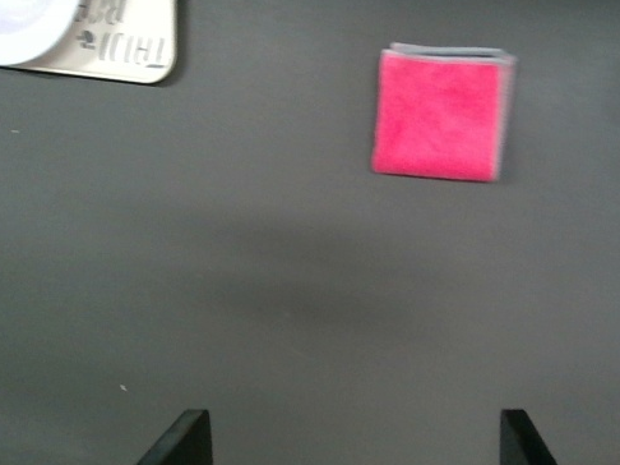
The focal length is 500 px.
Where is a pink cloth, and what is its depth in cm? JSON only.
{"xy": [442, 114], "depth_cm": 47.1}
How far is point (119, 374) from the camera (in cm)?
63.4
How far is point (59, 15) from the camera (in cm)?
52.5
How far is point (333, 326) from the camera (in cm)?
56.4
